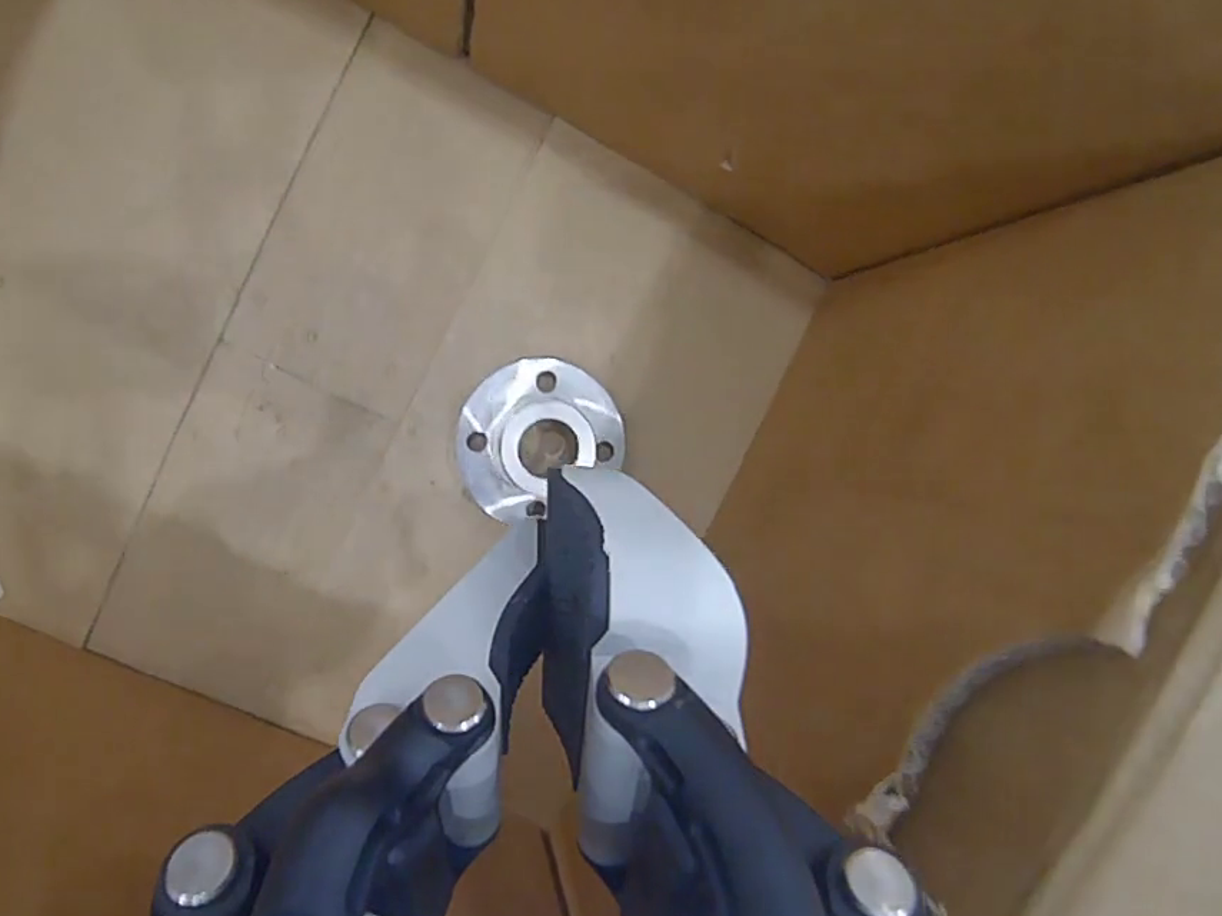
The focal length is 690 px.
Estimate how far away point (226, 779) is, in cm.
19.9
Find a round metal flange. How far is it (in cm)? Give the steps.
Position in the image: (533, 420)
Edges: (462, 478), (605, 389)
Size in the image = sqrt((605 - 462)^2 + (478 - 389)^2) = 168 px
True size ≈ 5.5 cm
Distance from the camera = focal length * true size / size in the image = 690 * 5.5 / 168 = 22.6 cm
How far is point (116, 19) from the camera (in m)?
0.191
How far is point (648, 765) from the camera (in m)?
0.084
